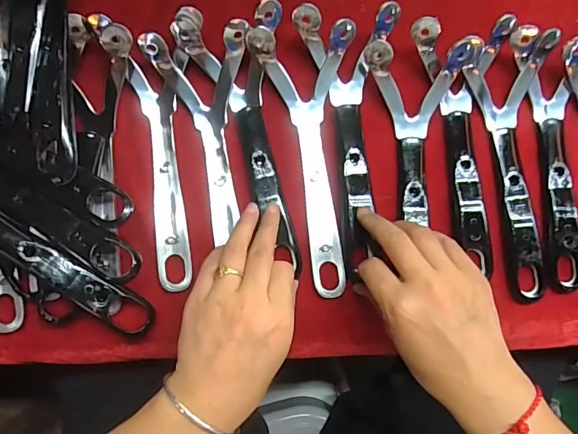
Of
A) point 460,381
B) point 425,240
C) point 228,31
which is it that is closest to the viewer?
point 460,381

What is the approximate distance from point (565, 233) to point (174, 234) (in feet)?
1.081

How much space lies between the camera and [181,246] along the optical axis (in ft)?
1.173

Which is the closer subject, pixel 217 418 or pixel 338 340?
pixel 217 418

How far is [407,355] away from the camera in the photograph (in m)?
0.290

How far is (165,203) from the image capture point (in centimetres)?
36.1

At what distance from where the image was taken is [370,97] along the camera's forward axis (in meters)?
0.379

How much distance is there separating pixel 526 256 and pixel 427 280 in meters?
0.138

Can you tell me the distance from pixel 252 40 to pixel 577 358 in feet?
3.507

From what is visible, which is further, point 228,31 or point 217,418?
point 228,31

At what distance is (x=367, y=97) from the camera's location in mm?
379

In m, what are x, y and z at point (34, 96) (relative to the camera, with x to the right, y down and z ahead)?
(-0.189, -0.089, 0.325)

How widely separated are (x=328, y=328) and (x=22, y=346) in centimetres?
25.0

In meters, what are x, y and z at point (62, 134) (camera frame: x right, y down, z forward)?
(-0.167, -0.061, 0.323)

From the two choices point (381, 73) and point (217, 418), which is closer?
point (217, 418)

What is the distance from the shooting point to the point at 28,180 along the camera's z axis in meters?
0.336

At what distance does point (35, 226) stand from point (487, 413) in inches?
13.45

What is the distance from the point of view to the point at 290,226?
358mm

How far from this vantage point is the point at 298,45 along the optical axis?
368mm

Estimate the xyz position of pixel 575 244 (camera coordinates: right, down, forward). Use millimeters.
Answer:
(243, 23, 371)

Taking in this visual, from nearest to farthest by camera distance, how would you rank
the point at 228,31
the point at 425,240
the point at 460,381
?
1. the point at 460,381
2. the point at 425,240
3. the point at 228,31

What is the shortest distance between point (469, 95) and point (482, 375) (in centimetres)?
23.9

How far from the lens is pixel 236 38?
13.80 inches
